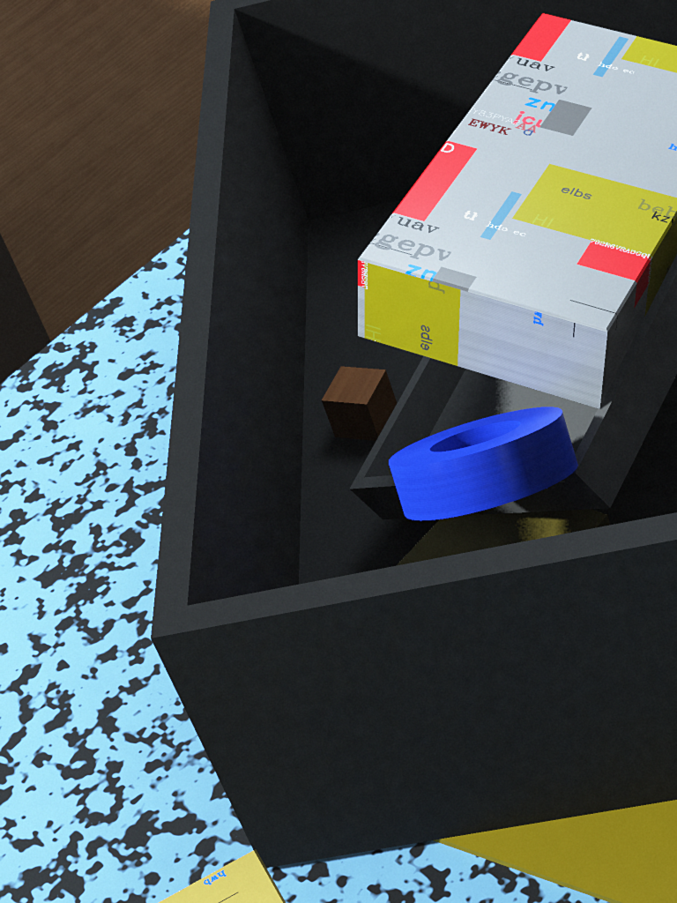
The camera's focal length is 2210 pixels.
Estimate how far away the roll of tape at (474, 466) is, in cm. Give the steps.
True size ≈ 6.0 cm
Opposite edges: (397, 489), (570, 438)
Size in the image = √((570 − 397)² + (489 − 438)²) = 180 px
Distance from the camera = focal length × true size ÷ size in the image = 2210 × 6.0 ÷ 180 = 73.7 cm
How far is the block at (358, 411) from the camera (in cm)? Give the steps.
True size ≈ 2.9 cm
Opposite edges: (356, 439), (362, 367)
Size in the image = √((362 − 356)² + (439 − 367)²) = 72 px
Distance from the camera = focal length × true size ÷ size in the image = 2210 × 2.9 ÷ 72 = 89.0 cm
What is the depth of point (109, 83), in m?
2.719
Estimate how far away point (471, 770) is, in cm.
72.5
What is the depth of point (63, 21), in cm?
286.7
